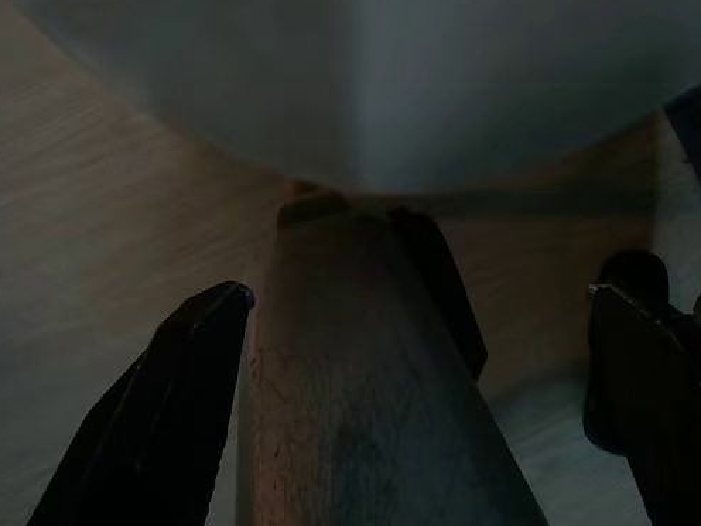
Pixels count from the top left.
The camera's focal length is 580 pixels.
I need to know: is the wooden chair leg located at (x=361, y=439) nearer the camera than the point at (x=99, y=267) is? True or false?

True.

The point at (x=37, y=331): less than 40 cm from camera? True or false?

False.

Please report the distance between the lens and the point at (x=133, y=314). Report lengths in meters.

0.509

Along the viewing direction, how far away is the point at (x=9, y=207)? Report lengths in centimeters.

50.4

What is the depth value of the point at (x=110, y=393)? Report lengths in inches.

3.0

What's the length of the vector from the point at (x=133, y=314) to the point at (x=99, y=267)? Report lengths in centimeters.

5.0

